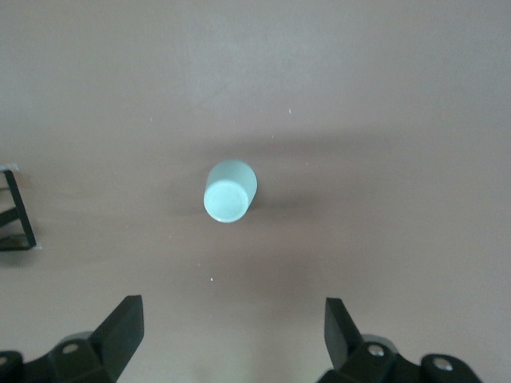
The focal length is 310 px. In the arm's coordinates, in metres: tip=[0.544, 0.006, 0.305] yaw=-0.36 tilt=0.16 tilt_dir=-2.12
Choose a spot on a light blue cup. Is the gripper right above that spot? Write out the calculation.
Light blue cup: pixel (231, 187)
Where the gripper would land: (253, 180)
Error right in the picture ~ -0.025 m
Error up in the picture ~ 0.004 m
Picture right, in the arm's axes = (cos(yaw), sin(yaw)) = (cos(-0.36), sin(-0.36)) = (0.936, -0.352)
Picture up, in the arm's axes = (-sin(yaw), cos(yaw)) = (0.352, 0.936)
Move = error right * picture right + error up * picture up = -0.025 * (0.936, -0.352) + 0.004 * (0.352, 0.936) = (-0.022, 0.013) m
Target = tip + move = (0.544, 0.006) + (-0.022, 0.013) = (0.522, 0.019) m
Distance to move = sqrt((-0.022)**2 + 0.013**2) = 0.026 m
Lined up (within 0.02 m)? 0.026 >= 0.02, so no
